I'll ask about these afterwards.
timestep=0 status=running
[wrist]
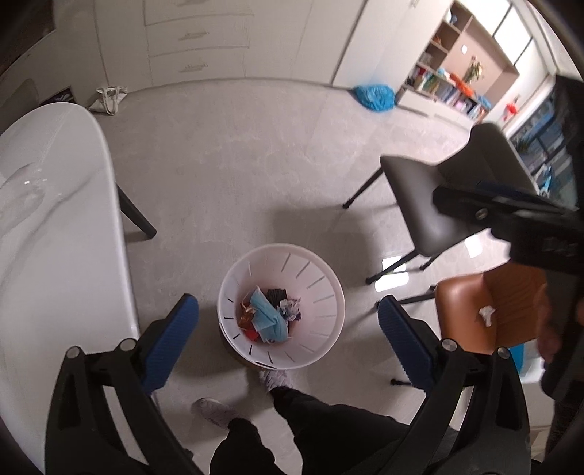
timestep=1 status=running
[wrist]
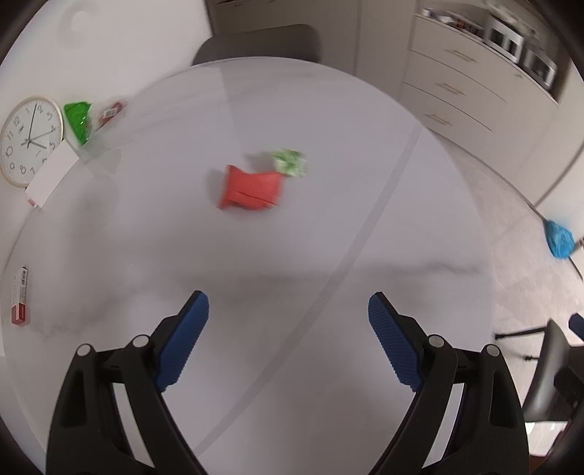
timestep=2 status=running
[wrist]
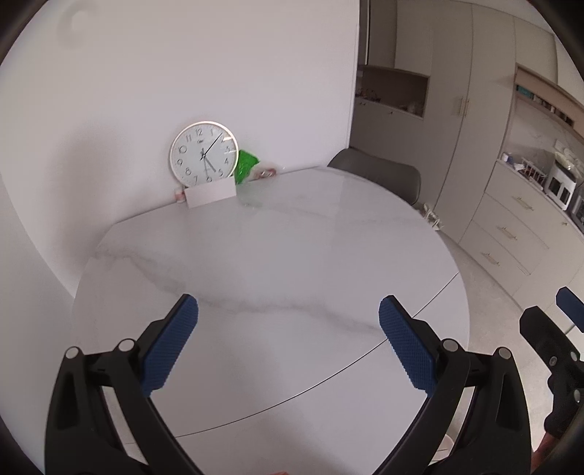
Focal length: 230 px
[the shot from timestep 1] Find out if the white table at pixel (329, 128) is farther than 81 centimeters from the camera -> No.
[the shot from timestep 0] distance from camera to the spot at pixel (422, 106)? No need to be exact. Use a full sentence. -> From where the picture was taken, the spot at pixel (422, 106) is about 193 centimeters away.
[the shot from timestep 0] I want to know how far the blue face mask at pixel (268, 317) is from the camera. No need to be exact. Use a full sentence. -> The range from the camera to the blue face mask at pixel (268, 317) is 55 centimeters.
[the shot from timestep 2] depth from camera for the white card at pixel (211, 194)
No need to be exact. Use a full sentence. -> The camera is separated from the white card at pixel (211, 194) by 80 centimeters.
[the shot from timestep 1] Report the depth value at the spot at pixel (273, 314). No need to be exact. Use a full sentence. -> Measured from the camera, the spot at pixel (273, 314) is 20 centimeters away.
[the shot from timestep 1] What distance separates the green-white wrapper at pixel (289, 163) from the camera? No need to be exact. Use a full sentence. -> The image puts the green-white wrapper at pixel (289, 163) at a depth of 27 centimeters.
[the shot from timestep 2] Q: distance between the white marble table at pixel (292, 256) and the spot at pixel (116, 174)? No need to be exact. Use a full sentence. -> Measured in 3D, the distance from the white marble table at pixel (292, 256) to the spot at pixel (116, 174) is 70 centimeters.
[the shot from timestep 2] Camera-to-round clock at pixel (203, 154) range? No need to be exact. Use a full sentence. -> The round clock at pixel (203, 154) appears at a camera distance of 75 centimeters.
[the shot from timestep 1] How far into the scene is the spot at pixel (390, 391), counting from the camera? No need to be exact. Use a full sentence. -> Measured from the camera, the spot at pixel (390, 391) is 16 centimeters away.
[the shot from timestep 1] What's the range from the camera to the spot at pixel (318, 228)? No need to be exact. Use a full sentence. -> Looking through the camera, the spot at pixel (318, 228) is about 24 centimeters away.
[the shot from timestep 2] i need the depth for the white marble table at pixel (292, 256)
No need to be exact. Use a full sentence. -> The white marble table at pixel (292, 256) is at a depth of 62 centimeters.
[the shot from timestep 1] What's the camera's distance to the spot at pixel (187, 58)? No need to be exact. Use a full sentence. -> Along the camera's viewing axis, the spot at pixel (187, 58) is 58 centimeters out.
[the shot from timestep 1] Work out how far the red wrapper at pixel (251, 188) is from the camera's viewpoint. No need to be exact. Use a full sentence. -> The z-distance from the camera to the red wrapper at pixel (251, 188) is 24 centimeters.
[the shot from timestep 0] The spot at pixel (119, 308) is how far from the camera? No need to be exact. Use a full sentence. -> The camera is separated from the spot at pixel (119, 308) by 16 centimeters.
